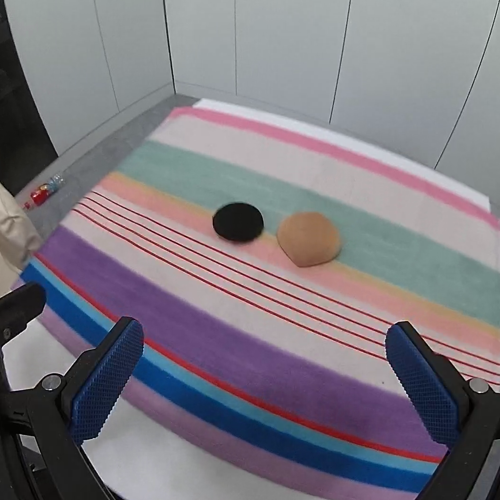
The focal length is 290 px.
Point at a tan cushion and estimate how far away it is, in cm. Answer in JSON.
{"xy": [307, 236], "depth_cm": 30.2}
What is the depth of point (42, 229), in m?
0.887
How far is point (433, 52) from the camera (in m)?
0.684
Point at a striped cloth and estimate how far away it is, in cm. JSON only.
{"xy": [262, 365], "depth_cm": 23.7}
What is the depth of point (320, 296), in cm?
27.8
